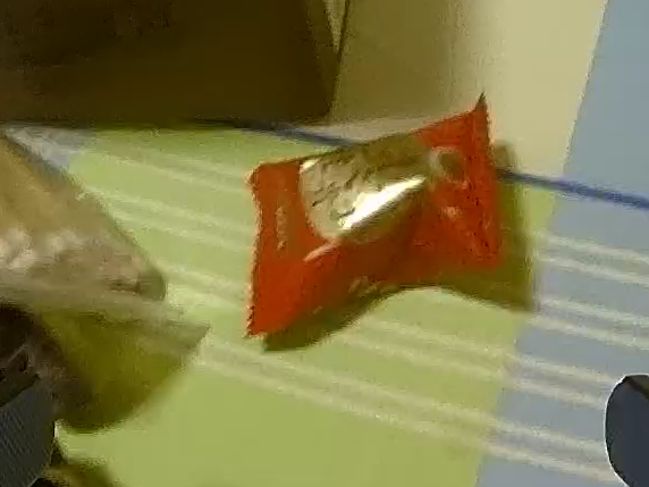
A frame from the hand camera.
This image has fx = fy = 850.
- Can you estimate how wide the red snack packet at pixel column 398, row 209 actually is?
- about 3.7 centimeters
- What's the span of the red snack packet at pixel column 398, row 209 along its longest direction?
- about 6.6 centimeters
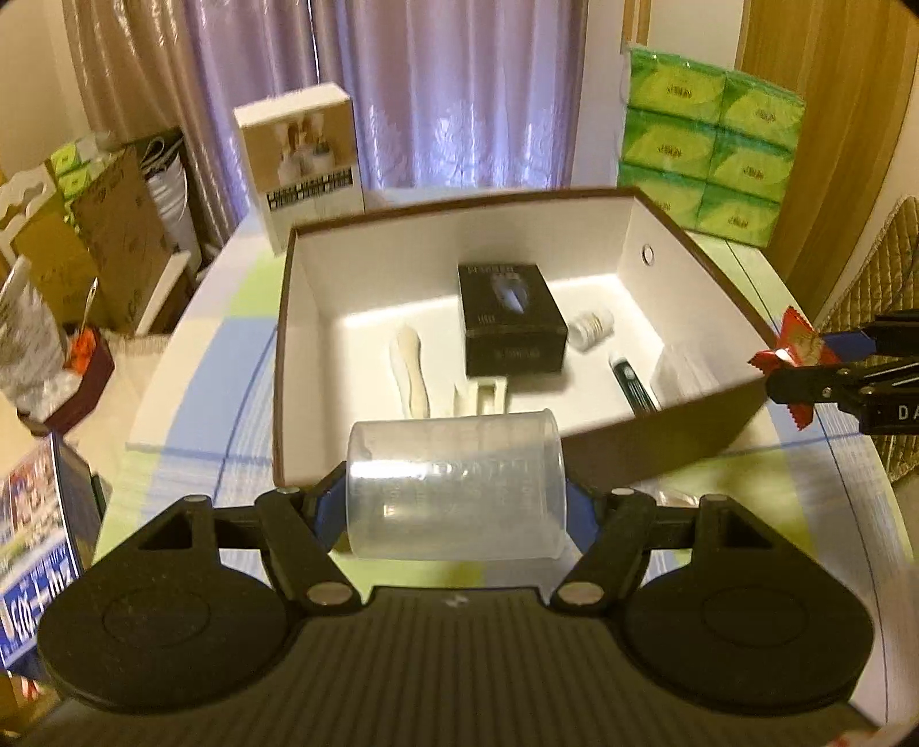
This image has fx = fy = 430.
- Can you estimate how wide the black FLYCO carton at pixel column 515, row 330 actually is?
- about 8.0 centimeters
